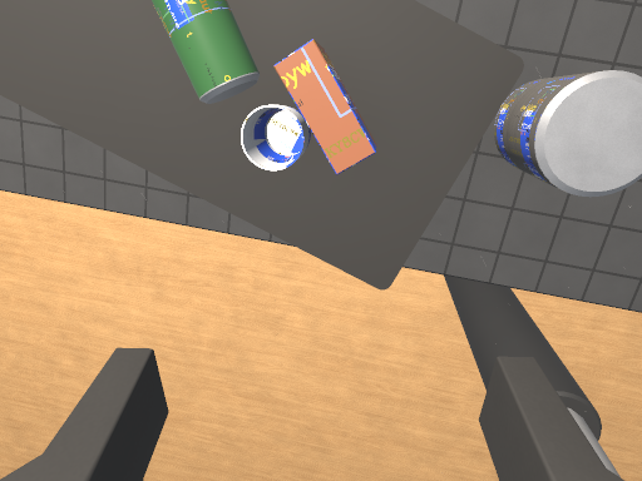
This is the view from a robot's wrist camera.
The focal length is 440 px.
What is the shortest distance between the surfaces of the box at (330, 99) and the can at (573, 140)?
0.097 m.
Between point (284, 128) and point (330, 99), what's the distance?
0.081 m.
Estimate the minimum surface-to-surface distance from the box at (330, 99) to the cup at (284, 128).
0.004 m.
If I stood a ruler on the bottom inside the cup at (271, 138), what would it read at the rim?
0.061 m.
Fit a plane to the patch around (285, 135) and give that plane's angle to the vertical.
90°.
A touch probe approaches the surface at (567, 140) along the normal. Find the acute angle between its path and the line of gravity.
0°.
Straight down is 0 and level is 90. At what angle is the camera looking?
19°.
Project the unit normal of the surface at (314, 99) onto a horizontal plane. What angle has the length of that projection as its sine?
0°.
